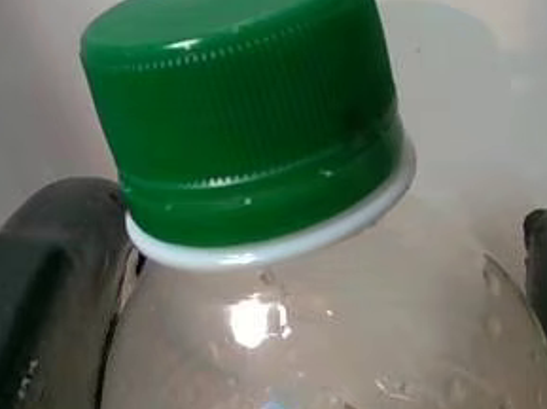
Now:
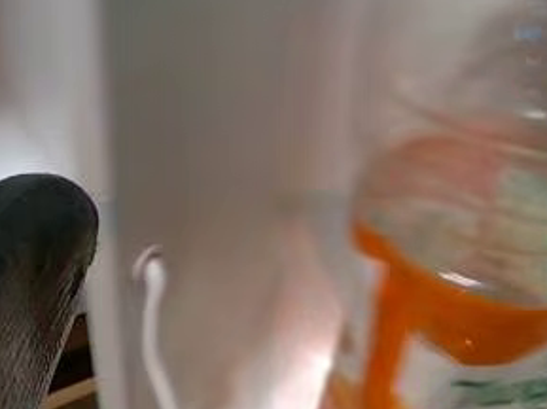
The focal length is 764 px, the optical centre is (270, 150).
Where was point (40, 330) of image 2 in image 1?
on the gripper
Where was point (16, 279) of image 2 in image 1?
on the gripper
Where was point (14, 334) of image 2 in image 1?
on the gripper
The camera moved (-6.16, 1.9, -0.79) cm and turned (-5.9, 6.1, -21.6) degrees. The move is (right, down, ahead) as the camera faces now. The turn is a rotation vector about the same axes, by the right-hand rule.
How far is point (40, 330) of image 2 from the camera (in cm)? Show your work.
In image 1: it moves with the camera, so can't triangulate
Depth by eye ≈ 8.5 cm
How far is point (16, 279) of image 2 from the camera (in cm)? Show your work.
In image 1: it moves with the camera, so can't triangulate
Depth by eye ≈ 7.4 cm
